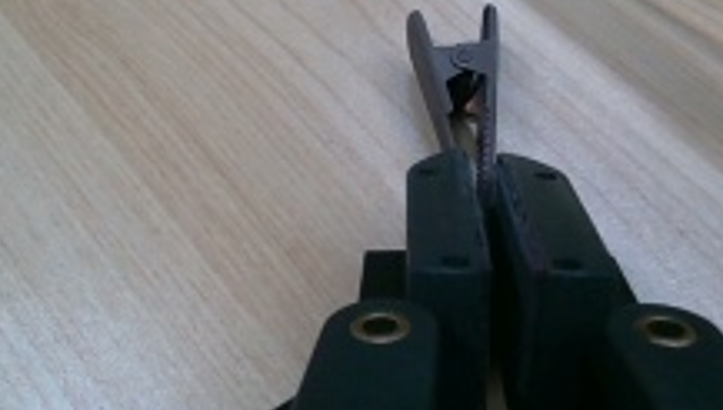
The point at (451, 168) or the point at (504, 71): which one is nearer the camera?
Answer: the point at (451, 168)
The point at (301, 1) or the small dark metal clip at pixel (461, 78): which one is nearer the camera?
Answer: the small dark metal clip at pixel (461, 78)
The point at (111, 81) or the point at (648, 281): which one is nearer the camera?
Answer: the point at (648, 281)
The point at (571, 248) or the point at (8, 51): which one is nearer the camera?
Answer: the point at (571, 248)
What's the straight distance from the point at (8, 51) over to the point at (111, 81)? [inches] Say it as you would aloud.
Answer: one inch
